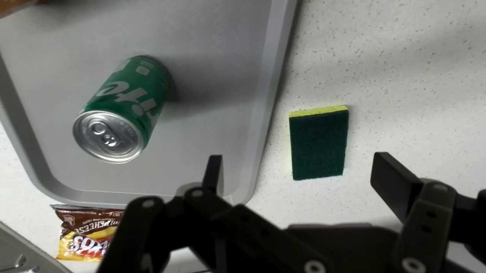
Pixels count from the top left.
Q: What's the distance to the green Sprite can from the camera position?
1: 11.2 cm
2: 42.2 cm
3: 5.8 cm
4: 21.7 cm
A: 4
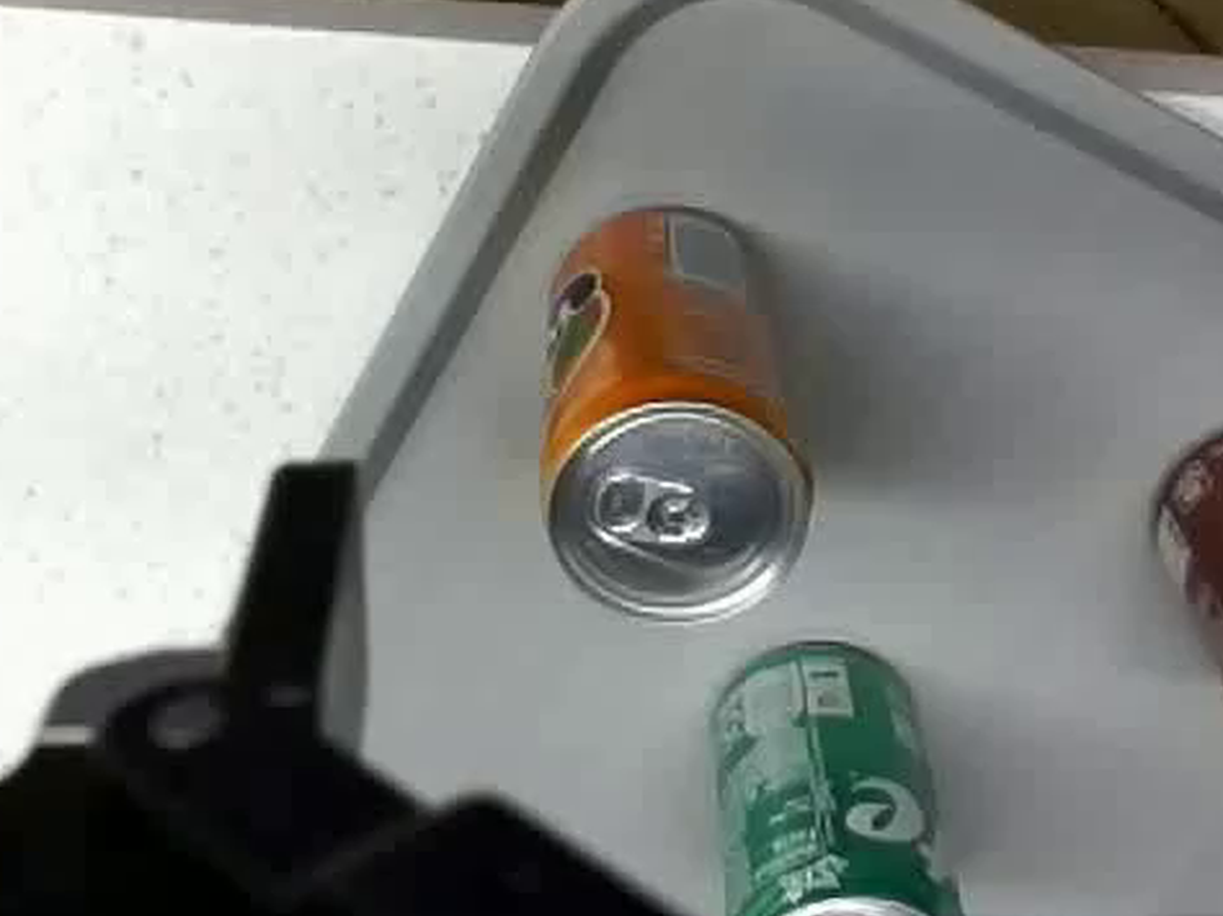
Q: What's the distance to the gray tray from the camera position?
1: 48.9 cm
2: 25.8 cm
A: 1
